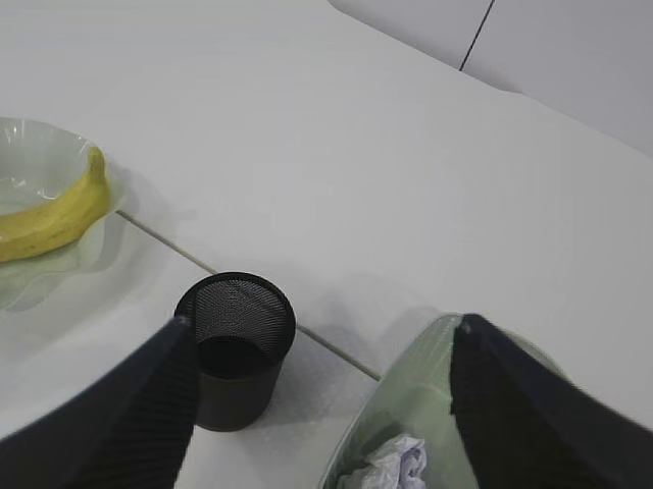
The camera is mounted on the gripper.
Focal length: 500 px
From the hand's current position, the banana is to the left.
